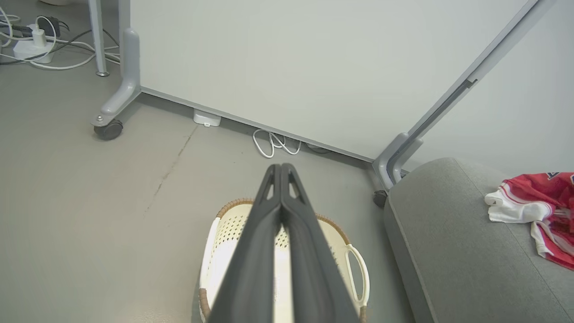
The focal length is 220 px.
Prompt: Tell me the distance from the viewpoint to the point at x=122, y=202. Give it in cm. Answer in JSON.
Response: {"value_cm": 49.7}

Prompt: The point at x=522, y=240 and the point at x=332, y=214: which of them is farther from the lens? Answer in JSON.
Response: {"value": "point at x=332, y=214"}

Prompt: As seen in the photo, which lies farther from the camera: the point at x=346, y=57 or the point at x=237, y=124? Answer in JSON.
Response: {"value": "point at x=237, y=124"}

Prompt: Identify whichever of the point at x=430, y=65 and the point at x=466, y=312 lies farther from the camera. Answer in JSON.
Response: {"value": "point at x=430, y=65"}

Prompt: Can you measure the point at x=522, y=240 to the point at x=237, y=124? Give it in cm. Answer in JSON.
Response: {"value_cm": 84.8}

